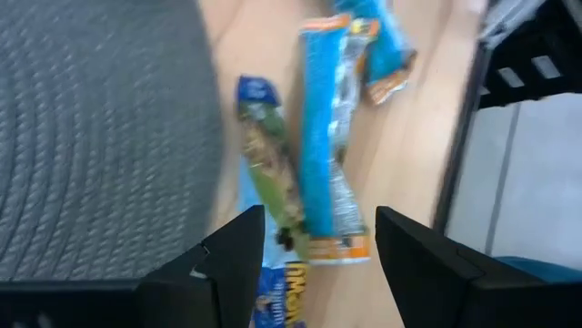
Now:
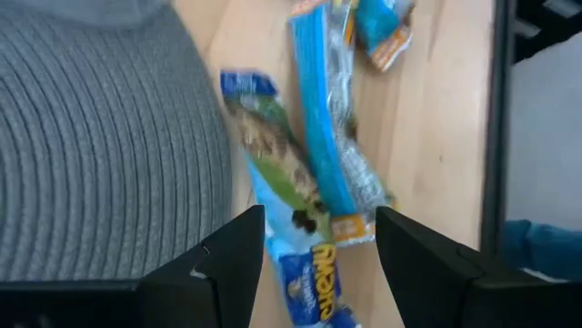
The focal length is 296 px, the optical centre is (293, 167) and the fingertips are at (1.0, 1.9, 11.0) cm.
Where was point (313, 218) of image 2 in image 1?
[293, 236]
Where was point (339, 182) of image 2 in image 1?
[324, 206]
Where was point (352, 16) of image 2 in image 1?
[365, 50]
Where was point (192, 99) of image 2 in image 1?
[194, 90]
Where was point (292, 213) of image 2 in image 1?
[277, 229]
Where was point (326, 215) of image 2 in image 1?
[306, 235]
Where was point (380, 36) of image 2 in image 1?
[382, 74]
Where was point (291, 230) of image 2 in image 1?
[271, 244]
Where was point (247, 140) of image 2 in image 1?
[248, 148]
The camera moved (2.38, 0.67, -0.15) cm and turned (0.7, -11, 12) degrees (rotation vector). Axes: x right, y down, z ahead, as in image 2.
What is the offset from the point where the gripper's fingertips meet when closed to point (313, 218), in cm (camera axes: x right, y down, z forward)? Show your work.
Match in image 1: (293, 236)
Lens distortion: small
Corrected for the turn = (293, 236) rotated by (-0.7, 11, -12) degrees = (365, 234)
Parallax in x = 365 - 313 = 52 px
Pixels from centre = 365 - 293 = 72 px
Depth = (focal length × move right - pixels from centre × move ahead) / parallax = (296 × 2.38 - 72 × (-0.15)) / 52 = (704.48 - (-10.8)) / 52 = 715.28 / 52 = 13.8 cm
Right of the camera = (x - centre x) × depth / focal length = (313 - 293) × 13.8 / 296 = 0.9 cm
Down from the camera = (y - centre y) × depth / focal length = (218 - 167) × 13.8 / 296 = 2.4 cm
Offset = (right, down, depth) - fingertips = (0.9, 2.4, 13.8) - (1.0, 1.9, 11.0) = (-0.1, 0.5, 2.8) cm
Is that point where the fingertips would close? no
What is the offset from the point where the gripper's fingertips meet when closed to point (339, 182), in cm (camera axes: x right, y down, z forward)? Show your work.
Match in image 1: (324, 206)
Lens distortion: small
Corrected for the turn = (324, 206) rotated by (-0.7, 11, -12) degrees = (391, 198)
Parallax in x = 391 - 339 = 52 px
Pixels from centre = 391 - 293 = 98 px
Depth = (focal length × move right - pixels from centre × move ahead) / parallax = (296 × 2.38 - 98 × (-0.15)) / 52 = (704.48 - (-14.7)) / 52 = 719.18 / 52 = 13.8 cm
Right of the camera = (x - centre x) × depth / focal length = (339 - 293) × 13.8 / 296 = 2.1 cm
Down from the camera = (y - centre y) × depth / focal length = (182 - 167) × 13.8 / 296 = 0.7 cm
Offset = (right, down, depth) - fingertips = (2.1, 0.7, 13.8) - (1.0, 1.9, 11.0) = (1.1, -1.2, 2.8) cm
Is that point where the fingertips would close? no
